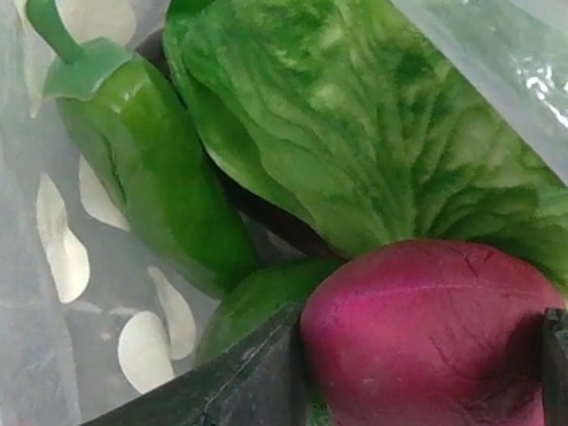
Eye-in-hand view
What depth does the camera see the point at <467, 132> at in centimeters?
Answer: 13.1 cm, roughly.
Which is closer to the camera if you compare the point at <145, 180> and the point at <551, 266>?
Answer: I'd say the point at <551, 266>.
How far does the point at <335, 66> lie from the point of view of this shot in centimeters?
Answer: Close to 13.2 cm.
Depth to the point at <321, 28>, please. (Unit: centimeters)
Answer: Roughly 13.1 cm from the viewpoint.
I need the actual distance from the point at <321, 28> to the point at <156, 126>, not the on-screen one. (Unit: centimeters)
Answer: Somewhere around 4.6 cm.
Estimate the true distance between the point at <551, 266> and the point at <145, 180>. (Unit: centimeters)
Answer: The distance is about 9.0 cm.
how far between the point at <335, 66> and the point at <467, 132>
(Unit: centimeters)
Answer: ~2.8 cm
